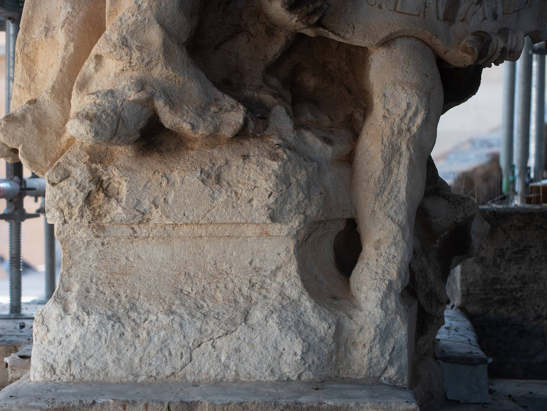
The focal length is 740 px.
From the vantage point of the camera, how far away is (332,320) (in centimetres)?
255

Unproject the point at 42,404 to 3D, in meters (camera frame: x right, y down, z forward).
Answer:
(-0.71, 0.61, 2.27)

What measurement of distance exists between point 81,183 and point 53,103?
36 cm

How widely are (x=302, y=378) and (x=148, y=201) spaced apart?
2.63 feet

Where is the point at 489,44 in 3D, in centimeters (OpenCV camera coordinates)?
(83, -62, 283)

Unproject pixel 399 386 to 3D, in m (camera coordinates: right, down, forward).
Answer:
(0.45, 0.64, 2.60)

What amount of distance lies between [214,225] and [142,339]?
1.50 ft

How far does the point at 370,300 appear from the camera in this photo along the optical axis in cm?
265

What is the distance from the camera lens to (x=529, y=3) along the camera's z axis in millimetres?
2942

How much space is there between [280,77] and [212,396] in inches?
53.6

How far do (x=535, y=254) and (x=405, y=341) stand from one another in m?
3.07

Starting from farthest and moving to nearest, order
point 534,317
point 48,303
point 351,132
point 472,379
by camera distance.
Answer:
point 534,317 > point 472,379 > point 351,132 > point 48,303

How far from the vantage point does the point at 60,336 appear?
247 centimetres

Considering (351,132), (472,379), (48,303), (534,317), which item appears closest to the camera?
(48,303)

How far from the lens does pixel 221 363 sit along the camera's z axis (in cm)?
249

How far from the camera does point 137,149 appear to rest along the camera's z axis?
8.39ft

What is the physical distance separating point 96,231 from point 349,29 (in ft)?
3.82

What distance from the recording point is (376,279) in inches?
106

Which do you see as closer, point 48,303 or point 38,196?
point 48,303

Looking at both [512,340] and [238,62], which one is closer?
[238,62]

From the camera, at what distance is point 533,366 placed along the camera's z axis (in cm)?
548

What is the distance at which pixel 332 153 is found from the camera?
2.79 metres

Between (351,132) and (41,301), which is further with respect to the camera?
(41,301)
